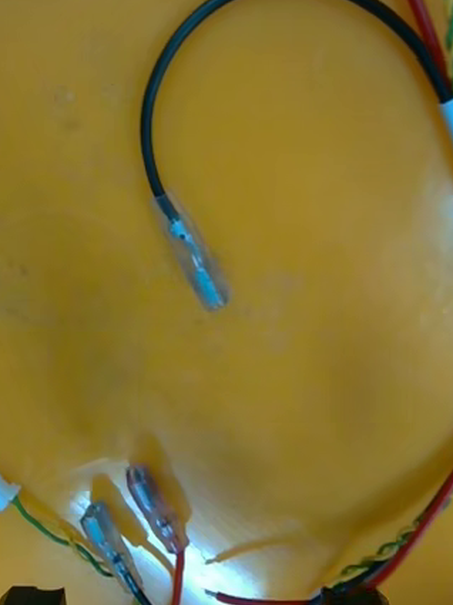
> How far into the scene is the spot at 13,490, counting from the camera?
Roughly 118 mm.
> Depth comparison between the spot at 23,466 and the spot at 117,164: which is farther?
The spot at 23,466.
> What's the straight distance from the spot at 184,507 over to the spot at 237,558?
Roughly 20 mm.
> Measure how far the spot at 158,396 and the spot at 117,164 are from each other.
Roughly 46 mm.
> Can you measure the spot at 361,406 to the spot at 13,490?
Roughly 76 mm.
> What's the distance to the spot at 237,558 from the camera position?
Roughly 129 mm.
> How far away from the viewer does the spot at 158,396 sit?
Roughly 112 mm.
